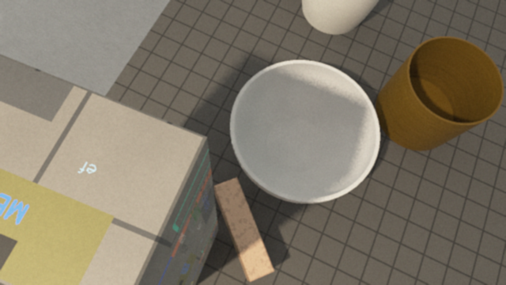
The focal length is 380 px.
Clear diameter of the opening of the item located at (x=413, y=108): 0.079 m
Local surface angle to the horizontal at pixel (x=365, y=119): 78°
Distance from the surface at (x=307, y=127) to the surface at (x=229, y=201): 0.114 m
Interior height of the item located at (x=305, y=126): 0.047 m
